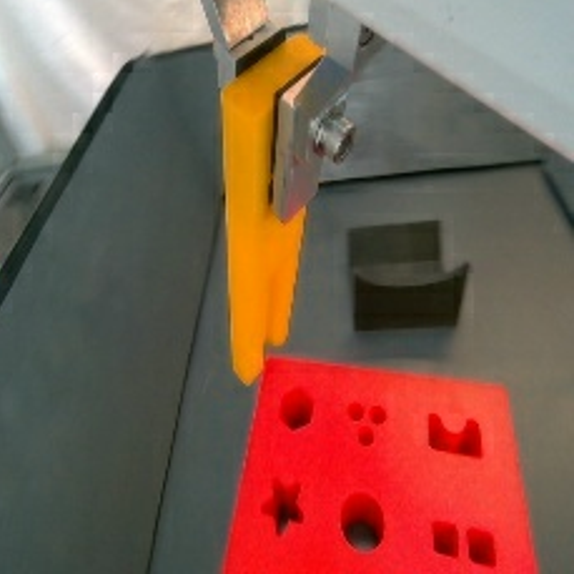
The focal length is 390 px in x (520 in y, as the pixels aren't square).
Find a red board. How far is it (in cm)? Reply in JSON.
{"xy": [349, 469], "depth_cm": 34.5}
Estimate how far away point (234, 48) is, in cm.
12.0
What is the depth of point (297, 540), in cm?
32.2
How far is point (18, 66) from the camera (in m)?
0.84
